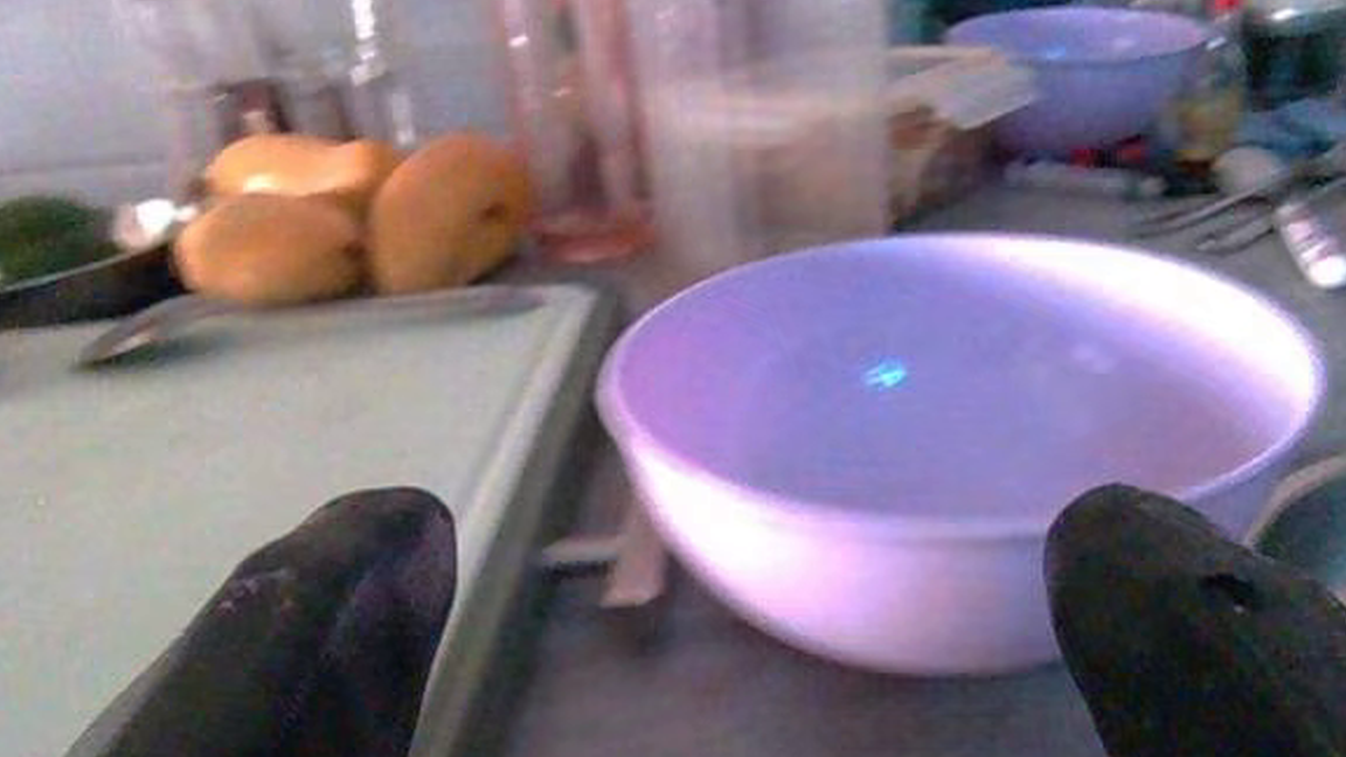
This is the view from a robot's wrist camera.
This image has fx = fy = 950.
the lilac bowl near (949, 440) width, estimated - 11.1 centimeters.
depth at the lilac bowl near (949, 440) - 24.1 centimeters.
